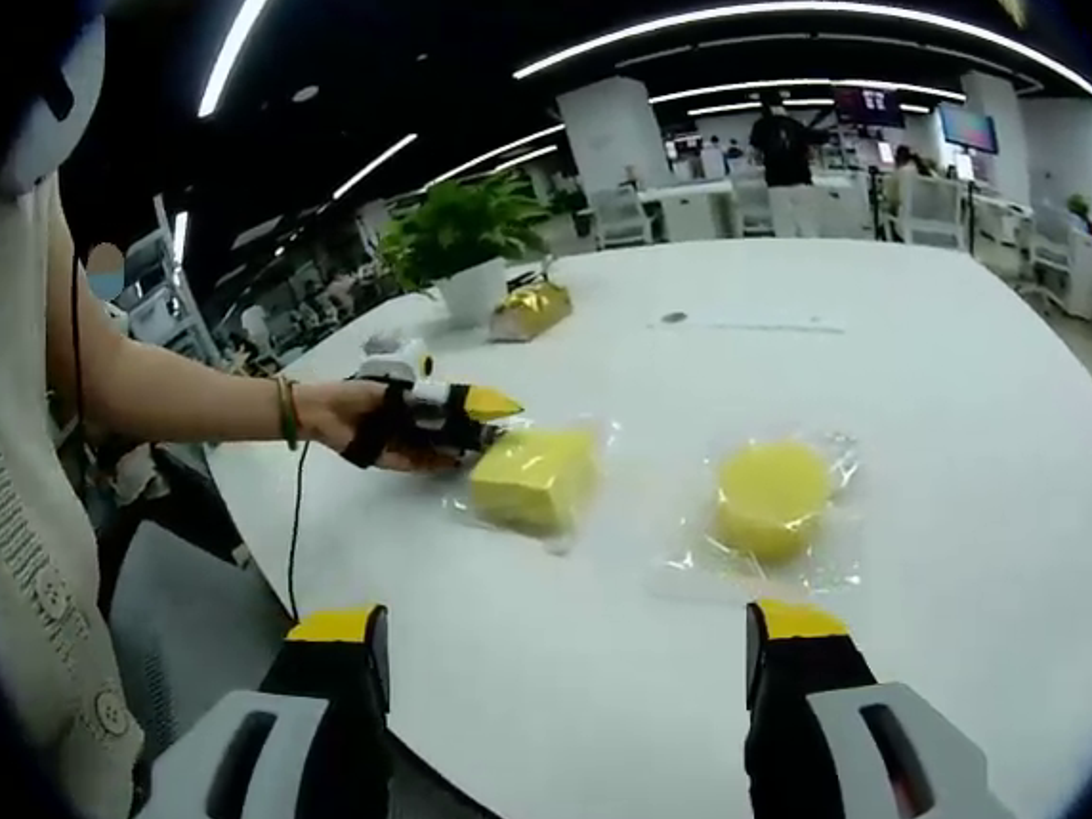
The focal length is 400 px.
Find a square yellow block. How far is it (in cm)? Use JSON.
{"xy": [531, 482], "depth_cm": 29.7}
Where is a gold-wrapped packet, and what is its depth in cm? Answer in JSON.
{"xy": [535, 306], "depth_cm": 66.4}
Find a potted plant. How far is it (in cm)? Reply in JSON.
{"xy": [489, 214], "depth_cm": 71.8}
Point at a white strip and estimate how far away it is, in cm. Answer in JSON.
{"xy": [407, 138], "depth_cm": 392.8}
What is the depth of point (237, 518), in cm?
48.0
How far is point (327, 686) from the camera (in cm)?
6.2
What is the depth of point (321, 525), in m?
0.400
